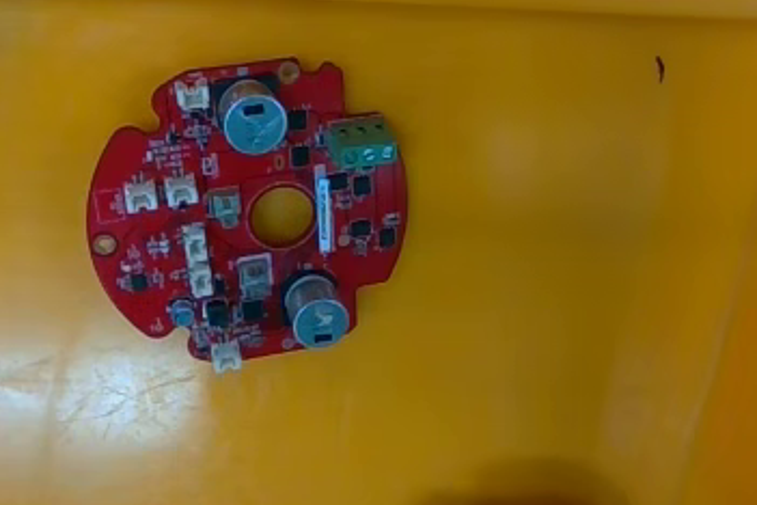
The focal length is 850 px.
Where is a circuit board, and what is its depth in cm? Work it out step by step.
Position in the image: (173, 225)
Opposite edges: (92, 250), (403, 172)
Size in pixels = √((403 − 92)² + (250 − 172)²) = 321 px
Actual size ≈ 9.1 cm
Distance = focal length × actual size ÷ size in pixels = 850 × 9.1 ÷ 321 = 24.1 cm
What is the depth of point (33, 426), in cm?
27.6
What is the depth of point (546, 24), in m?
0.234
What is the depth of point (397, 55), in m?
0.235
